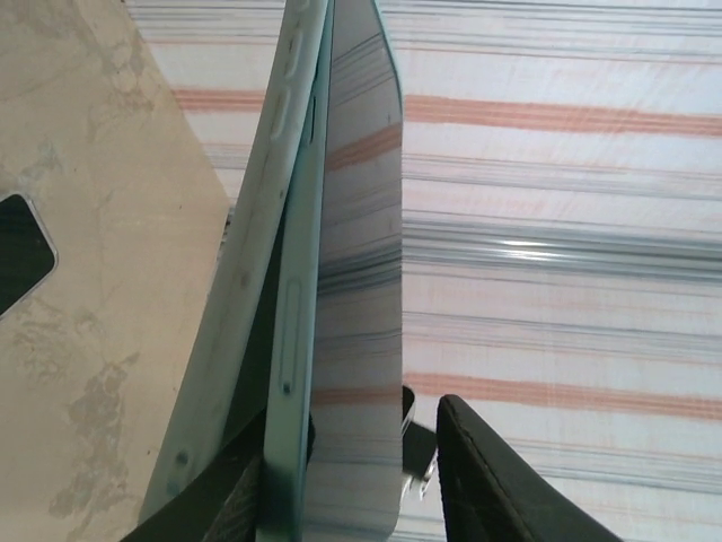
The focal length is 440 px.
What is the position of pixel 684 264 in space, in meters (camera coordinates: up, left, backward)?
(0.006, -0.579, -0.768)

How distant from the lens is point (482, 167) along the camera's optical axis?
0.629m

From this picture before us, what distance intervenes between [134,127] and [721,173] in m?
0.746

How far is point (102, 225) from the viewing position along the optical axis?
0.436 m

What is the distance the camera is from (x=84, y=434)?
43.3cm

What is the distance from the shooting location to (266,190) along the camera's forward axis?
0.084m

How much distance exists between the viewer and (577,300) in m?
0.765

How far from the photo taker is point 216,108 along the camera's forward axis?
572 mm

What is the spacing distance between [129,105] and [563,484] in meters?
0.768

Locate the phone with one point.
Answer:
(361, 283)

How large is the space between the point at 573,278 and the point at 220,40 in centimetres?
67.2

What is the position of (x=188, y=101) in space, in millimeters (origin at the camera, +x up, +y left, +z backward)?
(215, 216, -563)

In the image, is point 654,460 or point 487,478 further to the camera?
point 654,460

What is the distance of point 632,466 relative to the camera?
66.0 cm

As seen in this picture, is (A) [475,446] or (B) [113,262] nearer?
(A) [475,446]

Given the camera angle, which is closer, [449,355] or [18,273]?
[18,273]

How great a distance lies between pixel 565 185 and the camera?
25.44 inches

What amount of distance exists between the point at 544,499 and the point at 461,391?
26.77 inches
